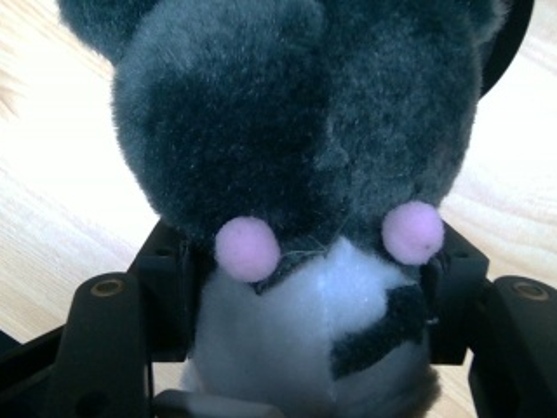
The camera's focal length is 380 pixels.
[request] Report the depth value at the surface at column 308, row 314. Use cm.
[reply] 7.1 centimetres or so.
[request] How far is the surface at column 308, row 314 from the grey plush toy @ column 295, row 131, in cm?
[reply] They're about 3.4 centimetres apart.
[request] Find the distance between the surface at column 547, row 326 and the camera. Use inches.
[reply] About 2.5 inches from the camera.
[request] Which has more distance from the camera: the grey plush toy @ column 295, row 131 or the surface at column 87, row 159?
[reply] That's the surface at column 87, row 159.
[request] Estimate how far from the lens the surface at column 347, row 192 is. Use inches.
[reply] The surface at column 347, row 192 sits about 2.7 inches away.
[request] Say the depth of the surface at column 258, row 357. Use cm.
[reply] 7.3 centimetres, roughly.
